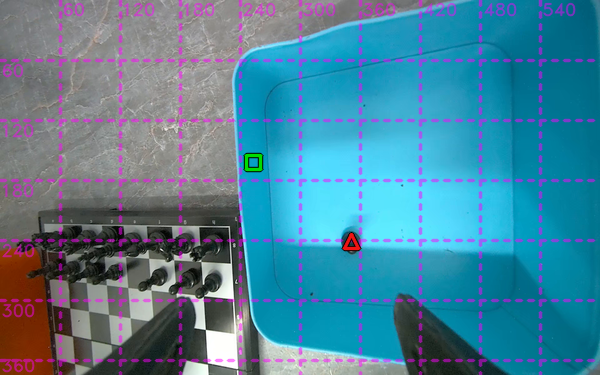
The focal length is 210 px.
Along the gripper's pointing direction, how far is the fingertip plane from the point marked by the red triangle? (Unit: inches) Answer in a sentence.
In the gripper's forward direction, the gap from the tips to the point marked by the red triangle measures 2.6 in.
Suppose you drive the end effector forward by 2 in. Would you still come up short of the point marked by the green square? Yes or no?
Yes.
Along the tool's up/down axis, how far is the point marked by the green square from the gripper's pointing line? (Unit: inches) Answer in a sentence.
From the hand camera's perspective, the point marked by the green square is offset from the gripper centerline by 1.2 in up.
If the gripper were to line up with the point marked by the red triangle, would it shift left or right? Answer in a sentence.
To bring the tool in line with the point marked by the red triangle, nudge it right.
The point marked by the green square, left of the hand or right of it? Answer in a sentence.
To bring the tool in line with the point marked by the green square, nudge it left.
